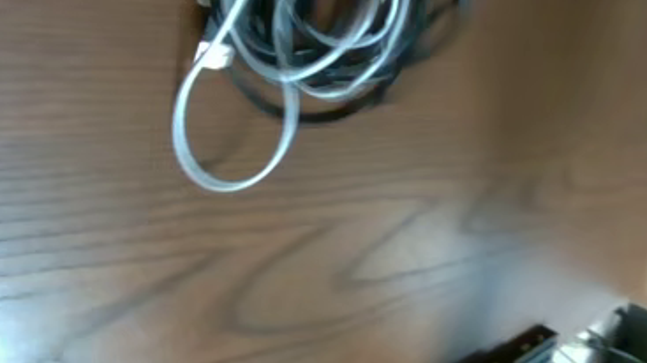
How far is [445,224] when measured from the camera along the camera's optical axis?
460 mm

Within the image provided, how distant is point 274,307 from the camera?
35.3cm

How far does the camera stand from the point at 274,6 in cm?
26.4

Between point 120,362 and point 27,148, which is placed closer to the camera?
point 27,148

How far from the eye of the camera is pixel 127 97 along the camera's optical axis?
25.1 cm

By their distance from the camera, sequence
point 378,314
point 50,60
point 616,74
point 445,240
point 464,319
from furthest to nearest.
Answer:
point 616,74 → point 464,319 → point 445,240 → point 378,314 → point 50,60

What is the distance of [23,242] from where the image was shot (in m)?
0.238

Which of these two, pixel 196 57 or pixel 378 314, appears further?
pixel 378 314

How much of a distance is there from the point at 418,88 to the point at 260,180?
0.442 ft

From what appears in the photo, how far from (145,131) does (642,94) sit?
2.010 ft

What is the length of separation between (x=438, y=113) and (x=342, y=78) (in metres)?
0.117

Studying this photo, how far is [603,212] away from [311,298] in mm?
481

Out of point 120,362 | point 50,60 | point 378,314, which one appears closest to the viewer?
point 50,60

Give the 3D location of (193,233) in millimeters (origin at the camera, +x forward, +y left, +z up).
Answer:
(296, 67, -27)

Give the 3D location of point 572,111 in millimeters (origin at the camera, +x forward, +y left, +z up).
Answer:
(556, -240, 67)

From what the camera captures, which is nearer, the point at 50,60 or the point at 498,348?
the point at 50,60

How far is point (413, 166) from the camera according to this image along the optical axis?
40.7 centimetres

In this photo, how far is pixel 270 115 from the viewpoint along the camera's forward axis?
308 mm

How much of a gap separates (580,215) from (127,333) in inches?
21.30

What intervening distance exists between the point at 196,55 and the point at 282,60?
4.1cm

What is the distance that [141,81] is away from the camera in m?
0.253

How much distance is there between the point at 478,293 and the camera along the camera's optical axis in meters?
0.538

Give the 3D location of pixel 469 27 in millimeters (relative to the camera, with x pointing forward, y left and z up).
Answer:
(402, -102, 107)
